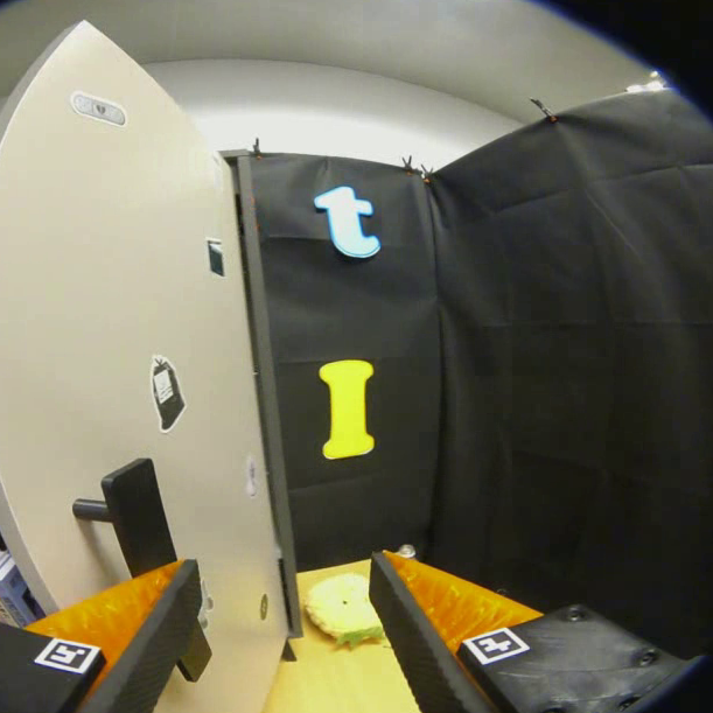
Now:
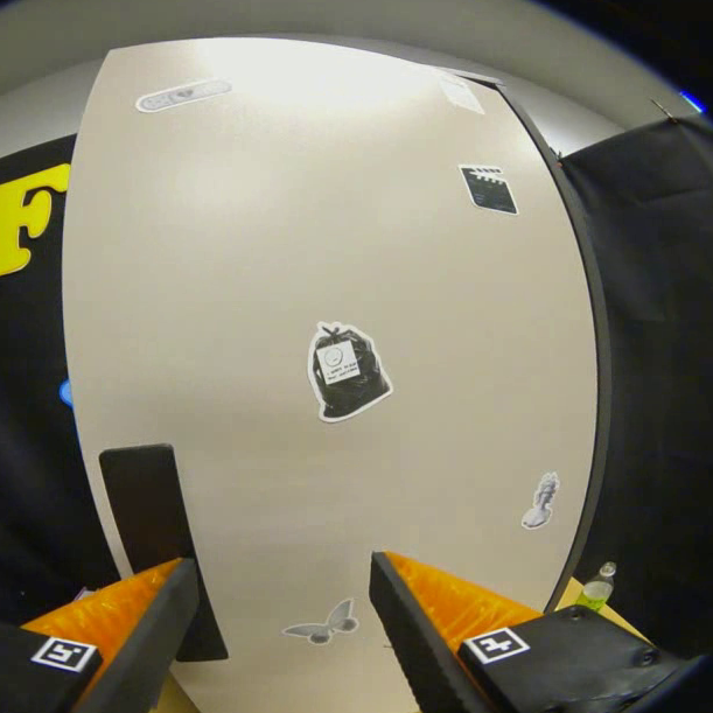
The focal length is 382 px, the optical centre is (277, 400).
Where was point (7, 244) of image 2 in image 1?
out of view
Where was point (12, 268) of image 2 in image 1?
out of view
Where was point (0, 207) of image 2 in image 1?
out of view
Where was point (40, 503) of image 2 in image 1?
out of view
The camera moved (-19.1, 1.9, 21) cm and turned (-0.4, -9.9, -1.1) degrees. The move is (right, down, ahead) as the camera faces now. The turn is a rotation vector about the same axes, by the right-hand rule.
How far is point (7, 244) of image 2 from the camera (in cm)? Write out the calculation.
Same point in image 1: out of view, so can't triangulate
Depth ≈ 67.1 cm
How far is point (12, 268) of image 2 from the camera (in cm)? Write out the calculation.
Same point in image 1: out of view, so can't triangulate
Depth ≈ 67.7 cm
